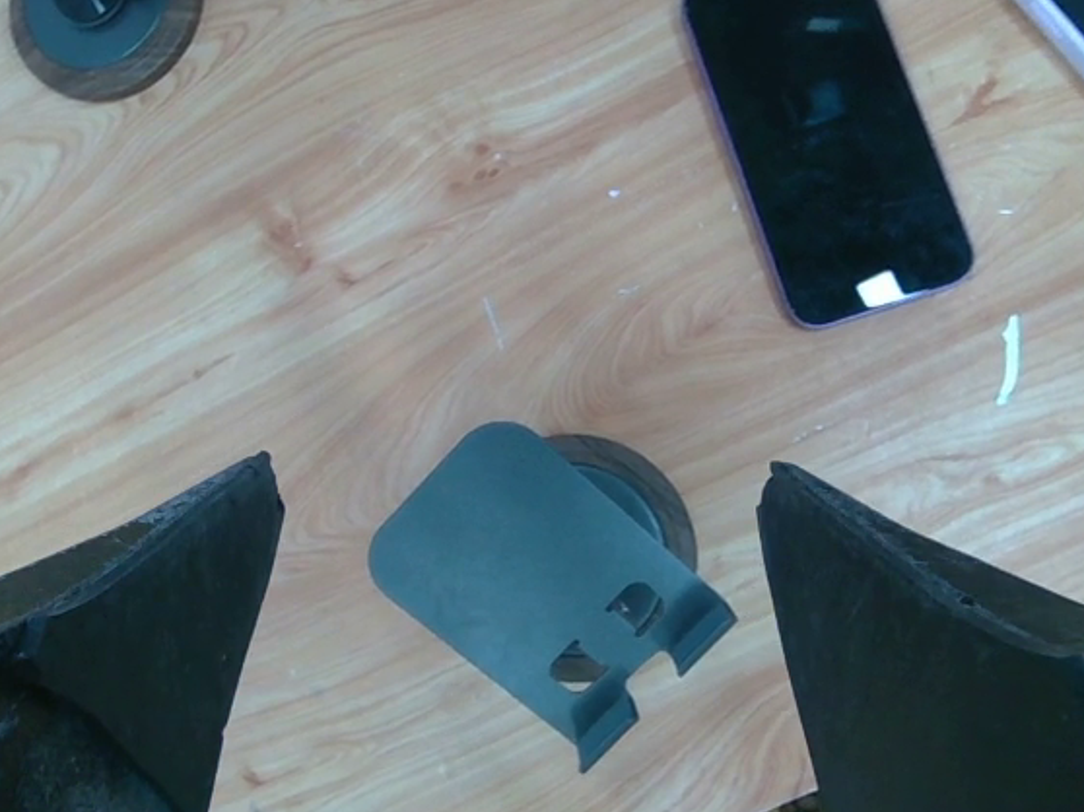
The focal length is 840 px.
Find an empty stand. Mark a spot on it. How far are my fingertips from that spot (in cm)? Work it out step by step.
Where the fingertips would meet: pixel (517, 476), depth ≈ 14.9 cm
Empty stand: pixel (542, 583), depth ≈ 25.9 cm
Forward = object depth − fingertip depth = 25.9 − 14.9 = 11.0 cm
Right of the fingertips ≈ 0.7 cm
Down from the fingertips ≈ 4.6 cm
Distance = √(forward² + right² + down²) = √(11.0² + 0.7² + 4.6²) = 11.9 cm
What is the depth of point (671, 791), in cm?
31.3
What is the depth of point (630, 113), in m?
0.34
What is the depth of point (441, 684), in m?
0.33
